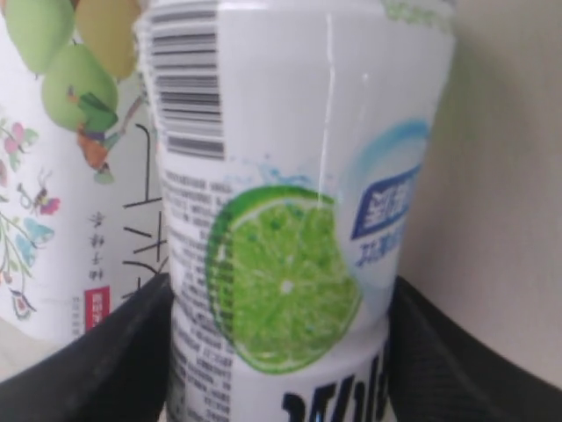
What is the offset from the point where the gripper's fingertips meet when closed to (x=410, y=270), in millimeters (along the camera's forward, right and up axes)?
(11, 38, 8)

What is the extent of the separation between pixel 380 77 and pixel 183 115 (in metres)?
0.033

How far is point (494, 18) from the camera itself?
110mm

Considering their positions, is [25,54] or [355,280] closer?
[355,280]

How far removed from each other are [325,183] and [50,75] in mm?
81

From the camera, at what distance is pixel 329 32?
0.064 metres

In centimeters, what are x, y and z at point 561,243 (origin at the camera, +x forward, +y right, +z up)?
(11.0, 7.1, -1.3)

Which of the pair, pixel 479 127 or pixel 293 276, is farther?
pixel 479 127

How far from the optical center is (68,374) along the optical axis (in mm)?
70

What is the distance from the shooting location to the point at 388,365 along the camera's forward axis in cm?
10.4

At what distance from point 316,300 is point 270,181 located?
0.022 m

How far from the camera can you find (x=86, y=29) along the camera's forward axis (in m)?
0.107

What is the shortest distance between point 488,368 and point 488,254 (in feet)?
0.166

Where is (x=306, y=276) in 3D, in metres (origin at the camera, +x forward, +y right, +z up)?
(0.073, 0.005, -0.014)

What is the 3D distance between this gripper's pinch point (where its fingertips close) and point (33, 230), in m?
0.073

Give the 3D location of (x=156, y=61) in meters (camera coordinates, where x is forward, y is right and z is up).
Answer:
(0.073, -0.021, 0.022)

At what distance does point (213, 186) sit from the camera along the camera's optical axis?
0.235ft

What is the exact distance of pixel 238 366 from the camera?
3.03 inches

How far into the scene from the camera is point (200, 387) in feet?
0.271

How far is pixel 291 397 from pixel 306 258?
0.025 metres

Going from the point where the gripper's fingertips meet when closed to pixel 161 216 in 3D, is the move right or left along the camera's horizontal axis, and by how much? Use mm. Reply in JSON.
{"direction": "left", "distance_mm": 38}

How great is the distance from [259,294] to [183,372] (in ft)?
0.091

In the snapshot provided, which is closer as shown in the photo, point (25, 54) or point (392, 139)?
point (392, 139)

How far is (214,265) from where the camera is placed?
75 mm

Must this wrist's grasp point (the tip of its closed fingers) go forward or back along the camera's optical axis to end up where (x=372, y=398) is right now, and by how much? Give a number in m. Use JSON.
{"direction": "back", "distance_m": 0.030}
